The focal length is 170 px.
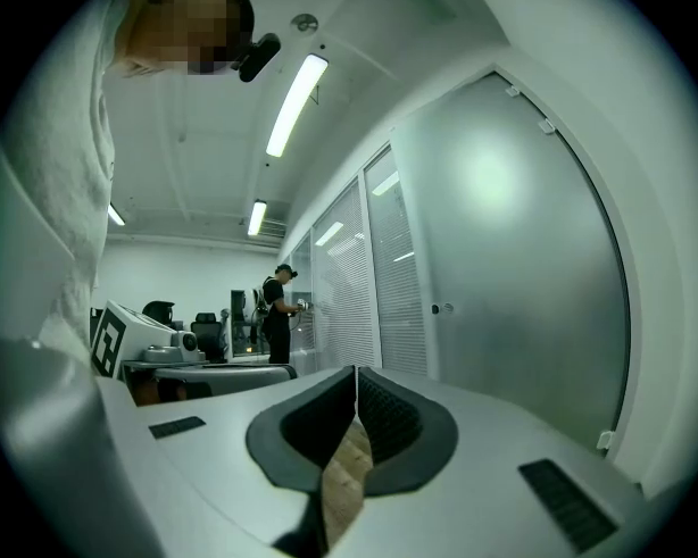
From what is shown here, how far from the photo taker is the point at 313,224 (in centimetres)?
236.4

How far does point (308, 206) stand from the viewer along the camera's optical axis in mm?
2639

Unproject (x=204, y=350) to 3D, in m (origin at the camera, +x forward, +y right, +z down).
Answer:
(2.209, -2.369, 1.164)

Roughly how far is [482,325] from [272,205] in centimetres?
447.5

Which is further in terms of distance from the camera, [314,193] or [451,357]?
[314,193]

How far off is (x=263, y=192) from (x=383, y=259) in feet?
11.559

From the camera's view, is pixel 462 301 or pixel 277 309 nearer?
pixel 462 301

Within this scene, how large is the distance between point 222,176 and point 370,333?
3823 millimetres

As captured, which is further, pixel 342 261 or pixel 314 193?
pixel 314 193

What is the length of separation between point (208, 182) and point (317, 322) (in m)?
3.567

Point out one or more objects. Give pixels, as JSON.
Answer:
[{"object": "door", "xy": [523, 261]}]

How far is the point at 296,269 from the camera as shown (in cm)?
301.5

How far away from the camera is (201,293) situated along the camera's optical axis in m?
3.730

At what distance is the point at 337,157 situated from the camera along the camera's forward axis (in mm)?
1888

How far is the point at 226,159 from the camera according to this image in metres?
2.301

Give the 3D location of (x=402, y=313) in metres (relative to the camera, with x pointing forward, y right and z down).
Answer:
(0.995, 0.325, 0.206)

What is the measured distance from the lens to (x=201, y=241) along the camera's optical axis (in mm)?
3733

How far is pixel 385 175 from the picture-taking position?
1.170 meters
